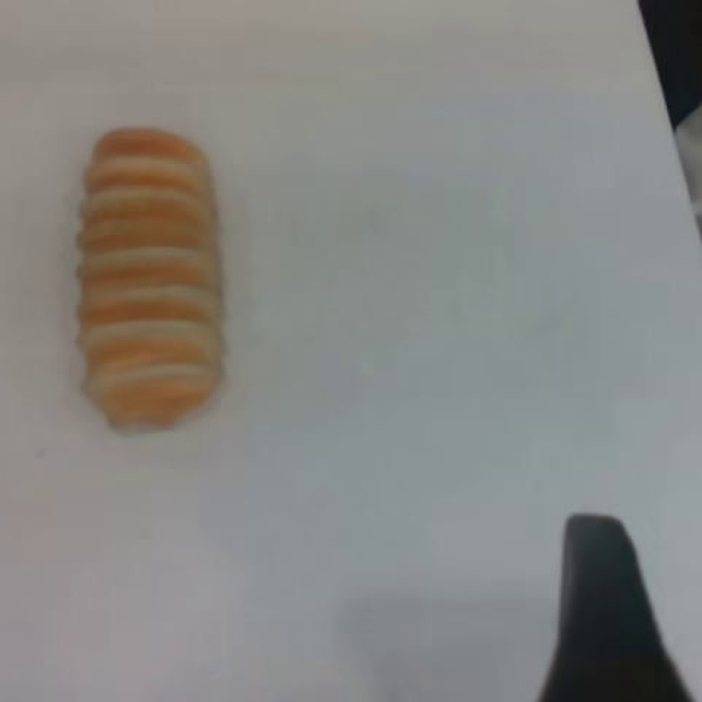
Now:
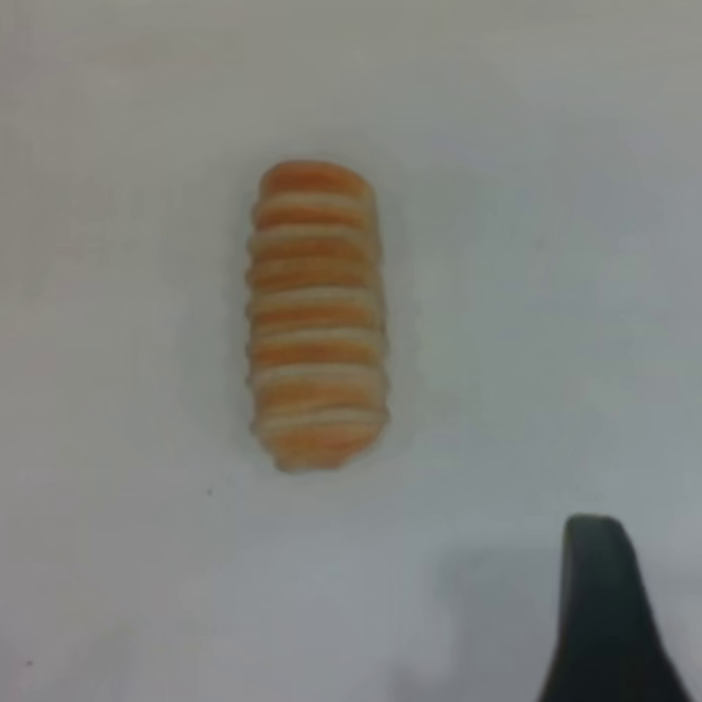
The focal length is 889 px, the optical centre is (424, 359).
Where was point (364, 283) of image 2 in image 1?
[198, 245]
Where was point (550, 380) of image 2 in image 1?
[383, 343]
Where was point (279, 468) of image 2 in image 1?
[110, 426]
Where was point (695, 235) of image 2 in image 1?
[517, 211]
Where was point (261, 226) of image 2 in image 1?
[92, 190]
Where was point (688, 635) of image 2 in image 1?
[510, 574]
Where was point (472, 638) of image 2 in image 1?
[307, 586]
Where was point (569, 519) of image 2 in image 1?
[400, 471]
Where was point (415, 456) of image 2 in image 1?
[252, 415]
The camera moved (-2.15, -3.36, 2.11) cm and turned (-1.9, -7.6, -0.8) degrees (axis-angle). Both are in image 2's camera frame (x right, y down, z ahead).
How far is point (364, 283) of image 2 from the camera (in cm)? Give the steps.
In image 1: (198, 245)
Lens distortion: small
With the camera's turn undone = (198, 245) rotated by (1.9, 7.6, 0.8) degrees = (321, 216)
Disparity in y = 216 - 283 = -67 px
Pixels from centre = 216 - 359 = -143 px
Depth = (focal length * move down - pixels from centre * move ahead) / disparity = (889 * (-3.36) - (-143) * 2.11) / (-67) = (-2987.04 - (-301.73)) / (-67) = -2685.31 / (-67) = 40.1 cm
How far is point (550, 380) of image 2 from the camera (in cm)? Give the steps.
In image 1: (383, 343)
Lens distortion: small
With the camera's turn undone = (383, 343) rotated by (1.9, 7.6, 0.8) degrees = (502, 314)
Disparity in y = 314 - 380 = -66 px
Pixels from centre = 314 - 359 = -45 px
Depth = (focal length * move down - pixels from centre * move ahead) / disparity = (889 * (-3.36) - (-45) * 2.11) / (-66) = (-2987.04 - (-94.95)) / (-66) = -2892.09 / (-66) = 43.8 cm
